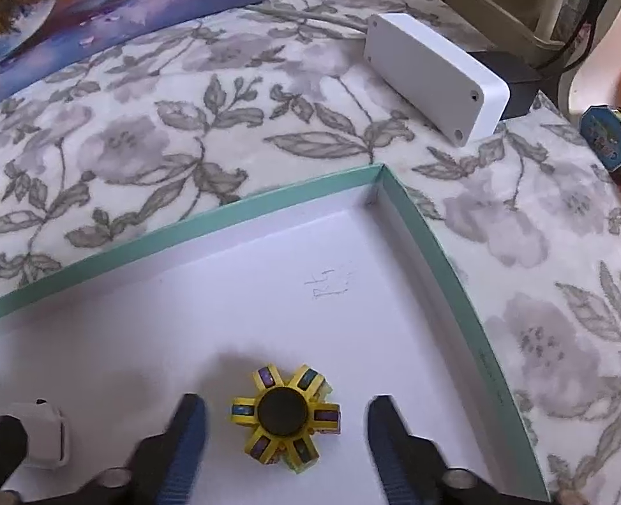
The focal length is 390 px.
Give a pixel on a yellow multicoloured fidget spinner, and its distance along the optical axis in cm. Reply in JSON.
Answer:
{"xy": [285, 415], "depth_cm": 12.2}

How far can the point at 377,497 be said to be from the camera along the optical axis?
14.4cm

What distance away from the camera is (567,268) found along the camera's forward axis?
0.20 meters

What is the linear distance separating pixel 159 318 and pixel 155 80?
0.21 metres

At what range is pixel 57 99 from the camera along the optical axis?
0.29m

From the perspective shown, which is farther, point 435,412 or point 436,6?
point 436,6

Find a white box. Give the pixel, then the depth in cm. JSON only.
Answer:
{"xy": [435, 77], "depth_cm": 23.1}

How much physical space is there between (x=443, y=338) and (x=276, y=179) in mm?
129

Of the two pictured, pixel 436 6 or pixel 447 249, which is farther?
pixel 436 6

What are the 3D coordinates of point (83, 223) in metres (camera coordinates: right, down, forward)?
(-0.142, -0.022, 0.218)

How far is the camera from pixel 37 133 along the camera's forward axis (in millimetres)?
268

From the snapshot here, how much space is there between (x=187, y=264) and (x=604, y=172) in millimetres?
311

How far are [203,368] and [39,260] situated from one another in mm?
136

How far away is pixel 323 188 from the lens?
0.20 m

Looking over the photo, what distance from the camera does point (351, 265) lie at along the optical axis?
0.653 feet

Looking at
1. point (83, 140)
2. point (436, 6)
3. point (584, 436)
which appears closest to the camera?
point (584, 436)

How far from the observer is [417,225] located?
184 millimetres

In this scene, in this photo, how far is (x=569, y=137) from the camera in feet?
0.85

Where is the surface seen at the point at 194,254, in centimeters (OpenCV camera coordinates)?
(-6.0, 0.0, 19.8)
